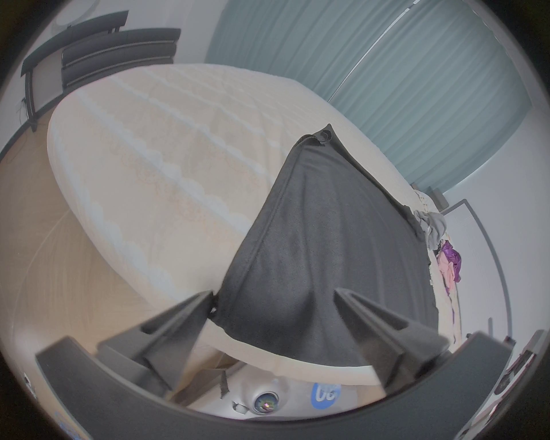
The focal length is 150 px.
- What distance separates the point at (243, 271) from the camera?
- The point at (243, 271) sits about 11 centimeters away.
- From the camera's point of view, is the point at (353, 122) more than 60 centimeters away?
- yes
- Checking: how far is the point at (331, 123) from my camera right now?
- Its depth is about 51 centimeters.
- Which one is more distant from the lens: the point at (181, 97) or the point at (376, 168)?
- The point at (376, 168) is deeper.
